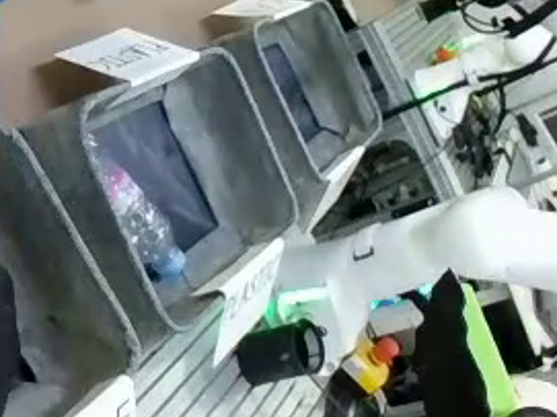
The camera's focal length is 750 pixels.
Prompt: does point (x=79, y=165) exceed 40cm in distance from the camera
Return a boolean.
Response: True

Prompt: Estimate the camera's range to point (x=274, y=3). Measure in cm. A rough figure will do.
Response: Approximately 103cm.

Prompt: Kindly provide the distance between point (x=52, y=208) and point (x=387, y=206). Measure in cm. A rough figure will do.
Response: Approximately 195cm.

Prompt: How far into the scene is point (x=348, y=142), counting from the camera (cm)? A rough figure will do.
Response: Approximately 116cm.

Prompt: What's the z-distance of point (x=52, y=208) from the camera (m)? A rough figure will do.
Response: Approximately 0.54m.

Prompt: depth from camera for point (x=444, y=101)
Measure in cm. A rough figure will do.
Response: Approximately 218cm.

